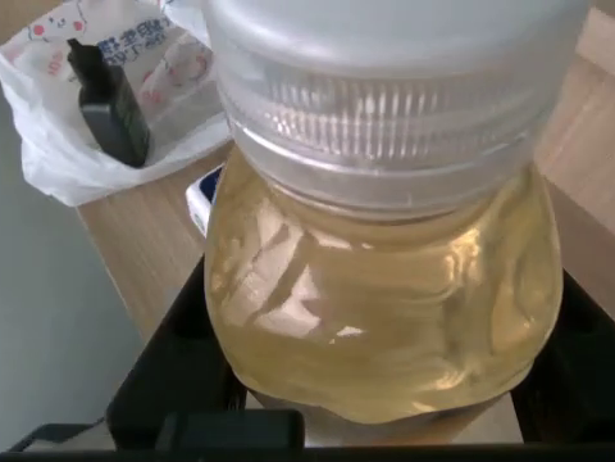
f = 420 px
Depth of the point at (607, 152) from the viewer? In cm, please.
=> 42.5 cm
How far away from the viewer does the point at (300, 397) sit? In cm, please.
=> 7.4 cm
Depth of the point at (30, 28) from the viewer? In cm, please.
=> 47.0 cm
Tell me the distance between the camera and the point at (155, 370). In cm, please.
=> 7.4 cm
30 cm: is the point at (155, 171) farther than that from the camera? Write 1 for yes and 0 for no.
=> 1
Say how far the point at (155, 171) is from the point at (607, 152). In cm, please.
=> 47.1 cm
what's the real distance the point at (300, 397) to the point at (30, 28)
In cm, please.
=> 55.7 cm
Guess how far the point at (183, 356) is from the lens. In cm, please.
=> 7.6 cm
